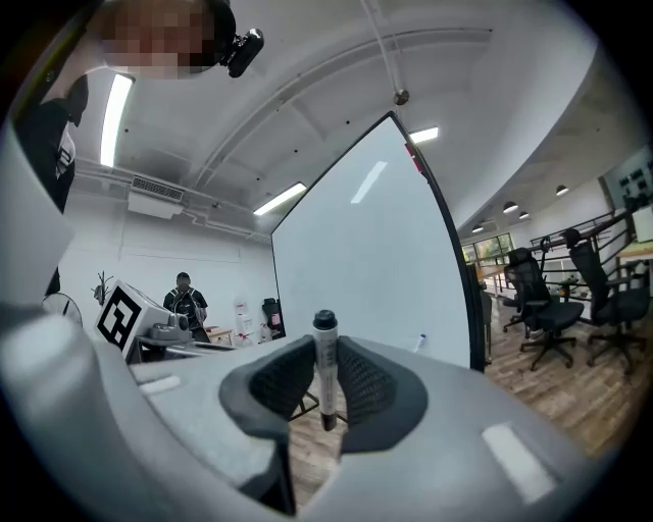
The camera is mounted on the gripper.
Calculate the distance from the marker at (324, 351) to the spot at pixel (259, 152).
A) 10.9 feet
B) 23.5 feet
C) 5.1 feet
D) 50.5 feet
A
How far is the spot at pixel (186, 237) from the spot at pixel (439, 283)?
A) 3.1 feet
B) 6.7 feet
C) 14.1 feet
C
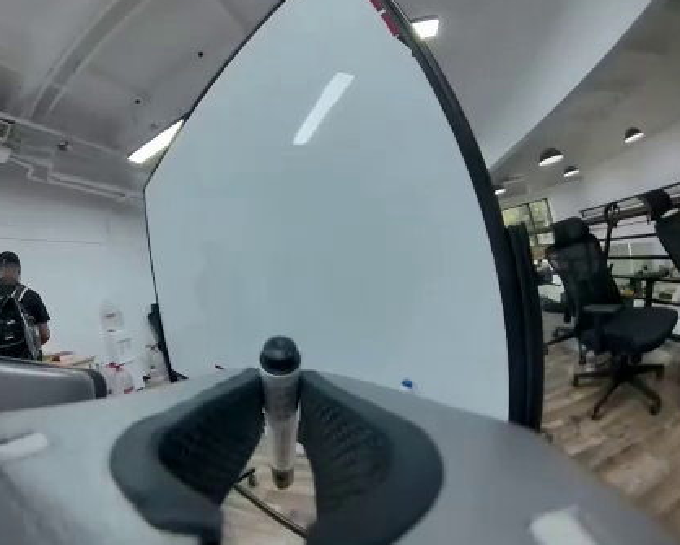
Calculate the distance from the marker at (277, 378) to the spot at pixel (91, 170).
A) 42.8 feet
B) 13.8 feet
C) 24.3 feet
B
How far is the spot at pixel (121, 383) from the spot at pixel (77, 199)?
A) 18.6 feet
B) 38.4 feet
C) 9.0 feet
C
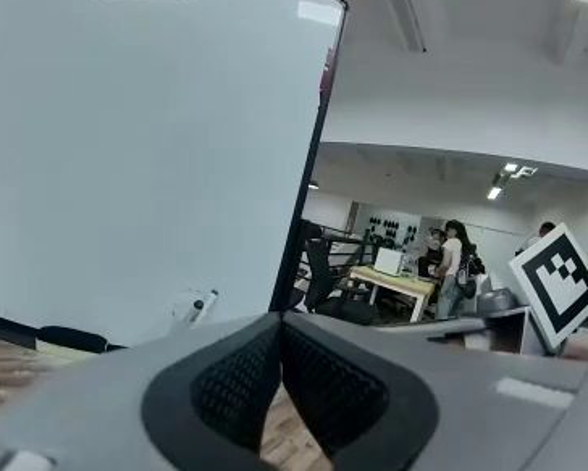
Calculate the distance from the spot at pixel (68, 73) to the cup at (191, 308).
A) 1.5 feet
B) 6.5 feet
C) 3.1 feet
A
How far is the spot at pixel (201, 94) from the spot at pixel (79, 141)?
A) 0.4 feet
B) 0.2 feet
C) 1.2 feet
D) 0.7 feet
D
